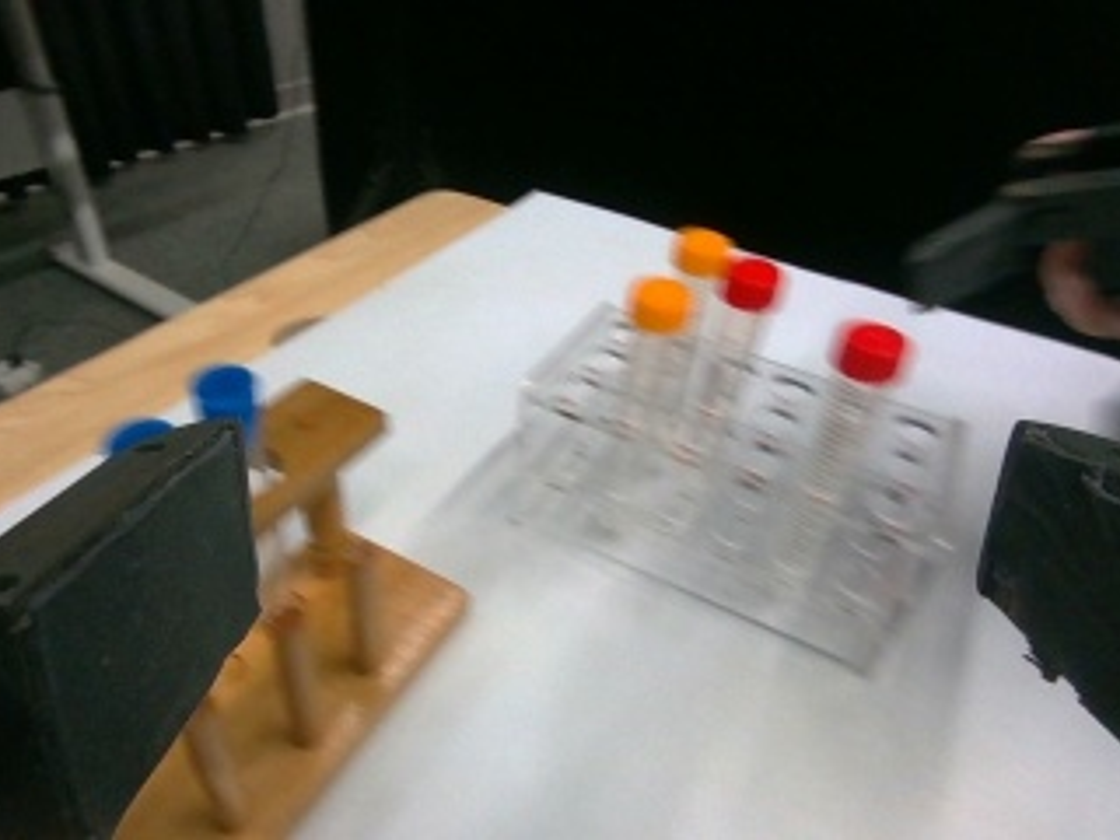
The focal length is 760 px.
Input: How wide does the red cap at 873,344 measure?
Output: 1.8 cm.
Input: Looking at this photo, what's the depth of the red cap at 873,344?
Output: 22.4 cm.
